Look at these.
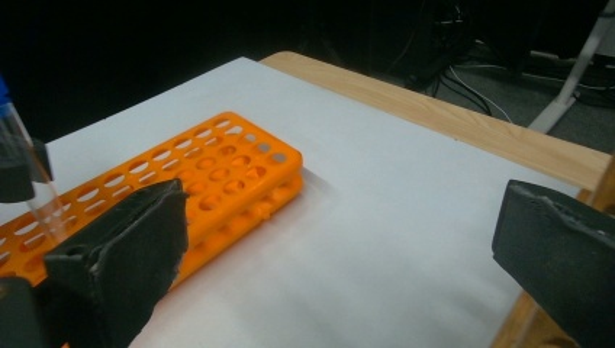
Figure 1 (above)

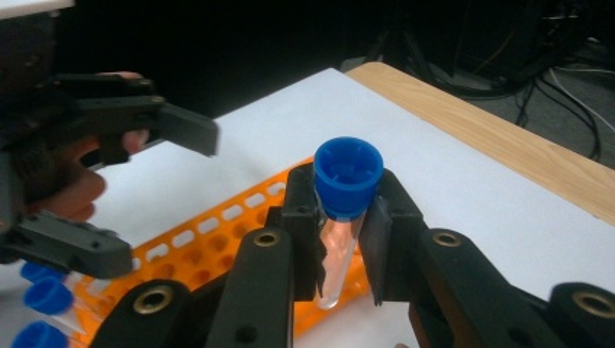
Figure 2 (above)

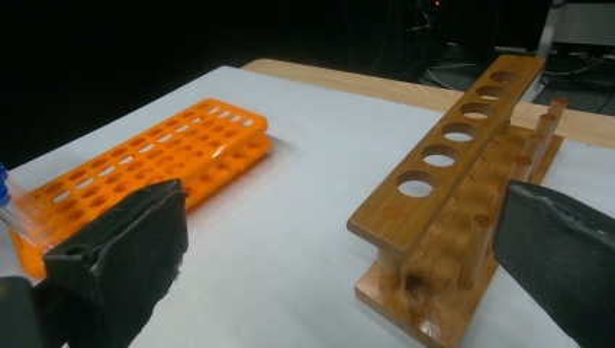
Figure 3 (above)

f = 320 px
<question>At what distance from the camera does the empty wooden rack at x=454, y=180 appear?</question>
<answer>17.7 centimeters</answer>
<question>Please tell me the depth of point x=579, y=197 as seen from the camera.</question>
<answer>25.3 centimeters</answer>
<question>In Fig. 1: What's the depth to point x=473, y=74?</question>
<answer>167.7 centimeters</answer>
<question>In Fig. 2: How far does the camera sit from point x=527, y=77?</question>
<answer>138.6 centimeters</answer>
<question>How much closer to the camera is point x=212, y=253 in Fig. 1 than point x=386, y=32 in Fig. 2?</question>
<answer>114.0 centimeters</answer>
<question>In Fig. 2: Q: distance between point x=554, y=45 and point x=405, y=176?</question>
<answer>160.7 centimeters</answer>
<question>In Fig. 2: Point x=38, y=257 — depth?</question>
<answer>12.3 centimeters</answer>
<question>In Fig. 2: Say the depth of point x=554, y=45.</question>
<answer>143.0 centimeters</answer>
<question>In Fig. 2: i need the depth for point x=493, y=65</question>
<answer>131.7 centimeters</answer>
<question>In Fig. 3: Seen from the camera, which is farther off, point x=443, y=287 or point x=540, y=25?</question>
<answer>point x=540, y=25</answer>
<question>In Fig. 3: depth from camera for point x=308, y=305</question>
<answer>22.4 centimeters</answer>
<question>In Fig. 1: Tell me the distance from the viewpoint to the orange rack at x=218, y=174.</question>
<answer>26.9 centimeters</answer>
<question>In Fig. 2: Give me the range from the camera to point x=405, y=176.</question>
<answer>34.2 centimeters</answer>
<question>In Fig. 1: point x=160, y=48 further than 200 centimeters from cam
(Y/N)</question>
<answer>N</answer>
